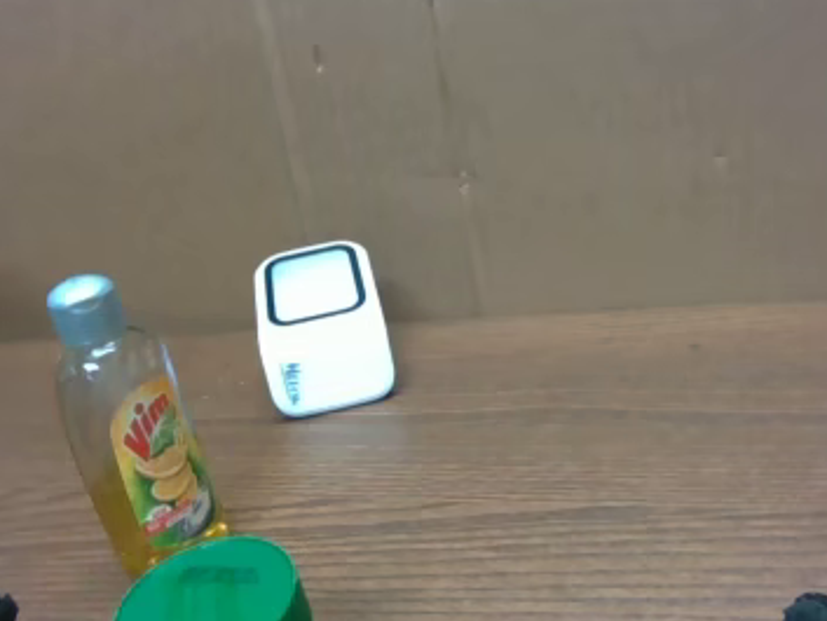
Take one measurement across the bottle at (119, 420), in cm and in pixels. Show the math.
True span ≈ 5.6 cm
Opposite edges: (69, 438), (180, 399)
Apparent span = √((180 - 69)² + (438 - 399)²) = 118 px
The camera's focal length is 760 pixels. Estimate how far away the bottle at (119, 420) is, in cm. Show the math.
Distance from the camera = focal length × true span / apparent span = 760 × 5.6 / 118 = 36.1 cm
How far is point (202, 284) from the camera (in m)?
0.73
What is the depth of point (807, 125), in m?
0.52
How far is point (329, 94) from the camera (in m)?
0.61
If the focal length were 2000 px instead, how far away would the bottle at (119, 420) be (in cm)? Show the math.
Distance from the camera = focal length × true span / apparent span = 2000 × 5.6 / 118 = 94.9 cm
